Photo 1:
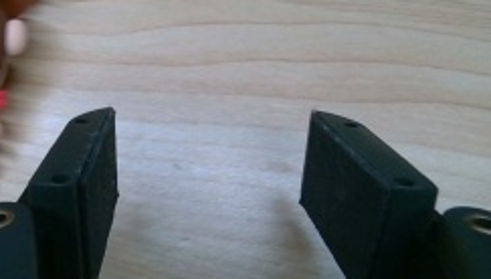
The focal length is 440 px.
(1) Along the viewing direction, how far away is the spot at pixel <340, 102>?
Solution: approximately 13.7 centimetres
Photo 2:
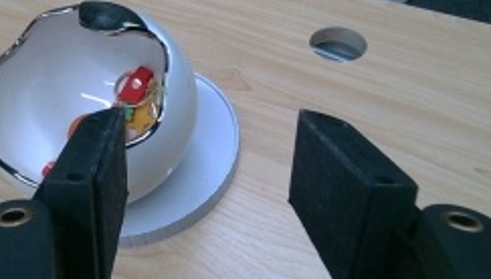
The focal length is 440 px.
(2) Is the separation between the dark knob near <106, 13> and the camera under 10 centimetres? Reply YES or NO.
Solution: NO
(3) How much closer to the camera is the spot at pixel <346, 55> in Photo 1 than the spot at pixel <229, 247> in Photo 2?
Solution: 13.8 centimetres
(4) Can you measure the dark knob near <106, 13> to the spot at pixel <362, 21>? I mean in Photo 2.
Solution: approximately 27.2 centimetres
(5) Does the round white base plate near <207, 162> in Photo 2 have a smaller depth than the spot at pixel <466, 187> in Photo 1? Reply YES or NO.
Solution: NO
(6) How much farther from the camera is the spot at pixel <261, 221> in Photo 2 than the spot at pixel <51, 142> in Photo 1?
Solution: 17.7 centimetres
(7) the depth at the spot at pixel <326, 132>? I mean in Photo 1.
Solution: approximately 9.2 centimetres
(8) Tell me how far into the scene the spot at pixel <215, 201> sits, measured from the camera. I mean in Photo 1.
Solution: approximately 11.8 centimetres
